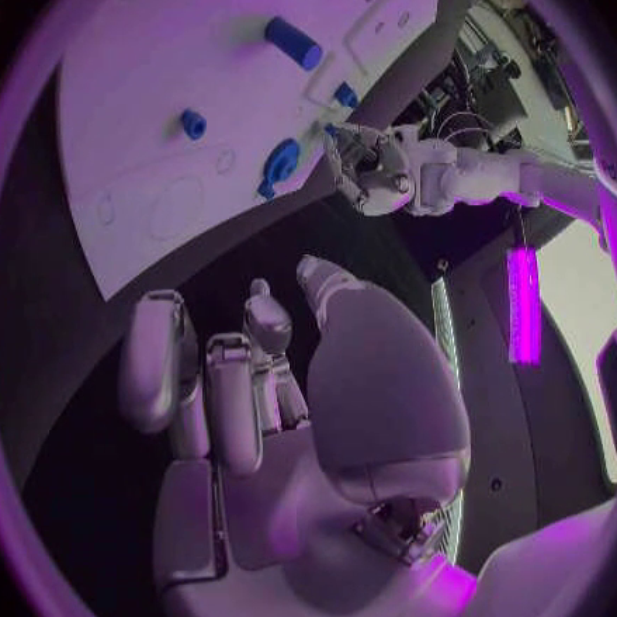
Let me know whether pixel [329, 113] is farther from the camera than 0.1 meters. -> yes
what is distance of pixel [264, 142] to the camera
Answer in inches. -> ~7.3 inches
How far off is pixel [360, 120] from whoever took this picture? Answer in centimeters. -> ~33.7 centimeters
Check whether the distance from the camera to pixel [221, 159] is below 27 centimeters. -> yes
